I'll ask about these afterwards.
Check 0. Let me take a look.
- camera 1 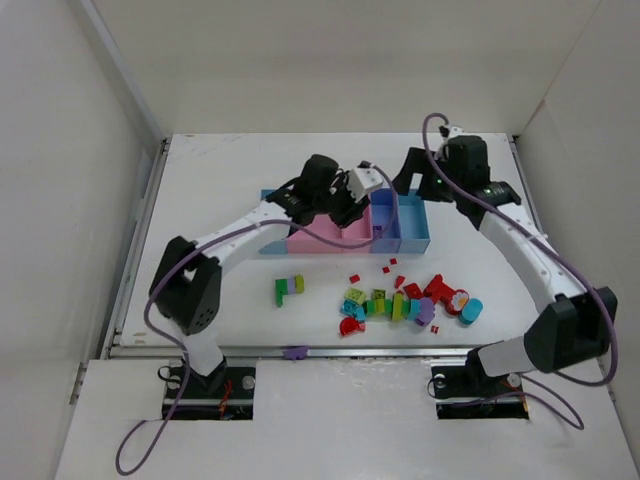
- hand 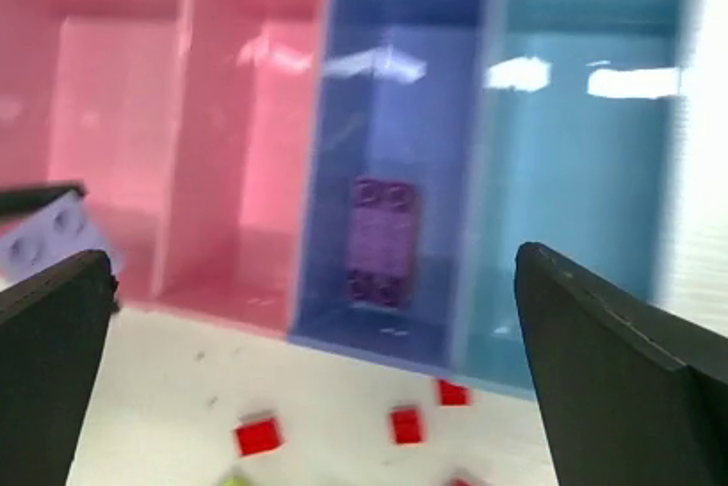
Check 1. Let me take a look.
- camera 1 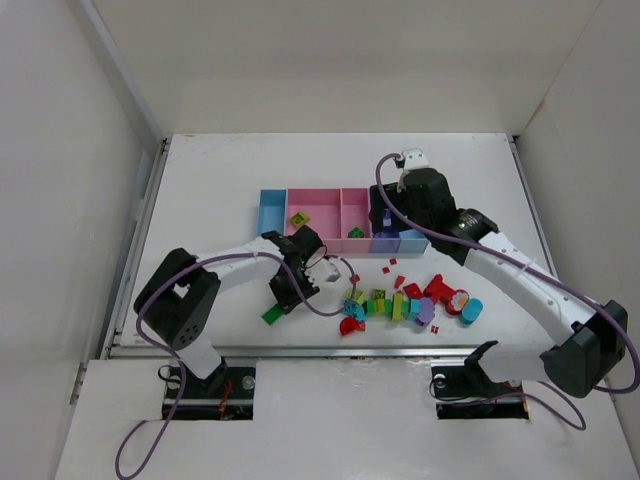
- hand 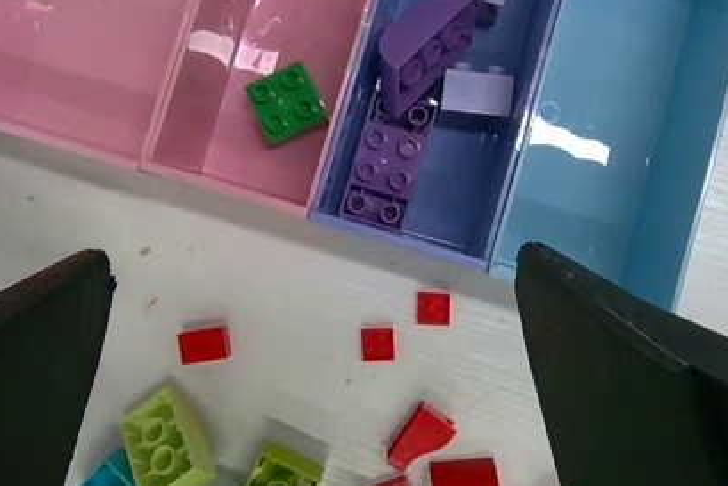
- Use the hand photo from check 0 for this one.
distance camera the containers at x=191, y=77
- The camera is 34.7 cm from the containers at x=191, y=77.
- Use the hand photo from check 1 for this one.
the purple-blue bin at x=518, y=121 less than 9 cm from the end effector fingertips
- no
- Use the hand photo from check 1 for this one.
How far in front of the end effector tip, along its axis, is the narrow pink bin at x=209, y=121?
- About 16.6 cm.
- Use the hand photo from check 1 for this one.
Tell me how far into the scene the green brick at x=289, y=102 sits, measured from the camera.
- Around 34.2 cm.
